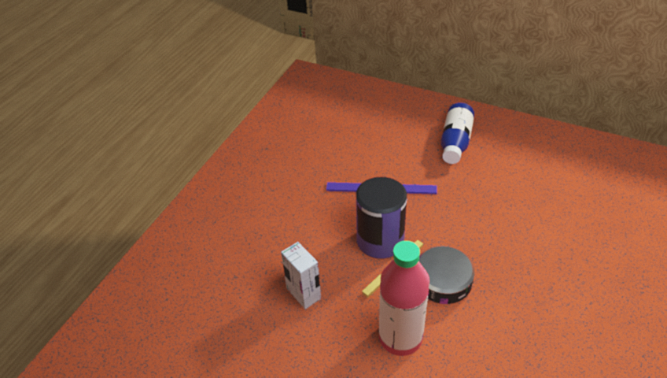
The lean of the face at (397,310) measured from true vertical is 0°.
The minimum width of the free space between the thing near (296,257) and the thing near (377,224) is 3.9 inches.
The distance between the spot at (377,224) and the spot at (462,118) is 12.6 inches.
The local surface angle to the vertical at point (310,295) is 0°.
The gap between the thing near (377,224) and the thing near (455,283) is 1.5 inches.
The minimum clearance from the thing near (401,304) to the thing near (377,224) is 4.1 inches.
